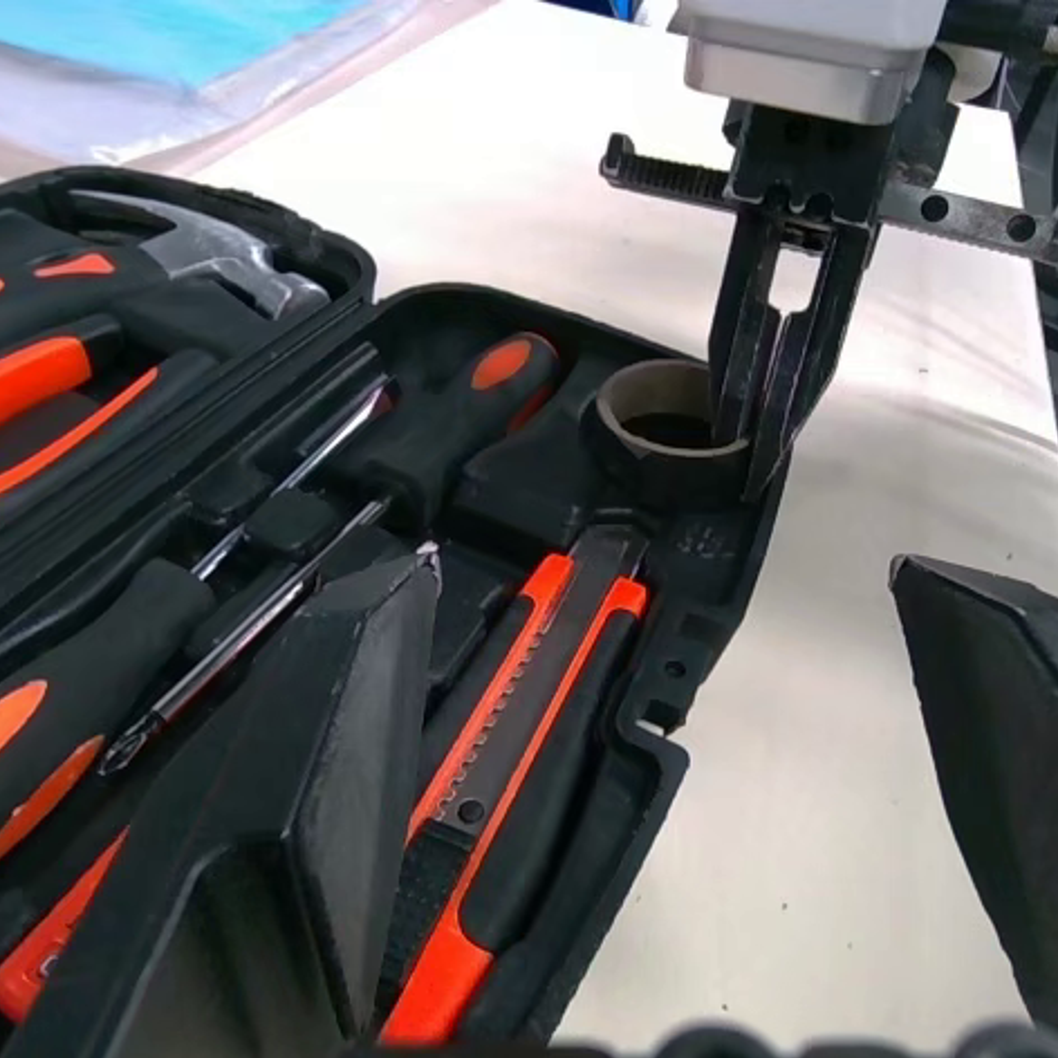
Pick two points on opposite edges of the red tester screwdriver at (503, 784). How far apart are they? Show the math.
Physical span ≈ 2.6 cm
Edge pixels: (441, 762), (566, 807)
Span in pixels = √((566 - 441)² + (807 - 762)²) = 133 px
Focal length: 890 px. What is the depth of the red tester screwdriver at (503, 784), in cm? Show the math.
Depth = focal length × physical span / span in pixels = 890 × 2.6 / 133 = 17.4 cm
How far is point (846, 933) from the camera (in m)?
0.177
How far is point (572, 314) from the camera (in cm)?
28.3
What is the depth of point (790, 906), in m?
0.179
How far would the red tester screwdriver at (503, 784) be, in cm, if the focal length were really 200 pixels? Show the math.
Depth = focal length × physical span / span in pixels = 200 × 2.6 / 133 = 3.9 cm
